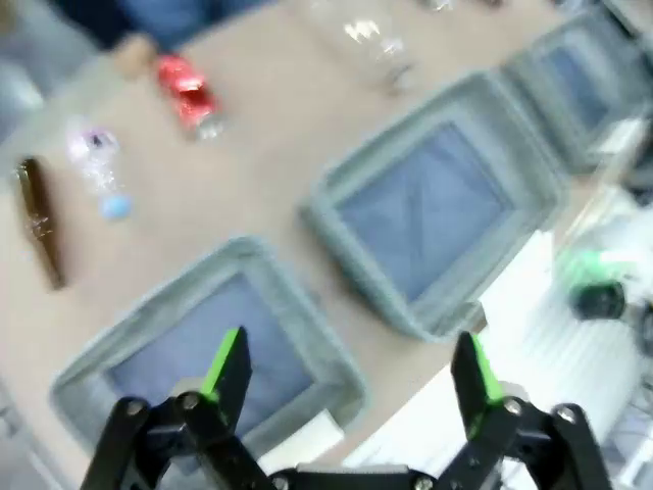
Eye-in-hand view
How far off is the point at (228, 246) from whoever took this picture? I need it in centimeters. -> 34.4 cm
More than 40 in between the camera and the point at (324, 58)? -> no
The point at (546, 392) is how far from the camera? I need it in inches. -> 24.0 in
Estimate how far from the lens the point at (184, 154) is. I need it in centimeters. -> 45.1 cm
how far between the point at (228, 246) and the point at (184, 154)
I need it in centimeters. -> 18.7 cm
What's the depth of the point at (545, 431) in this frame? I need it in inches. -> 3.2 in
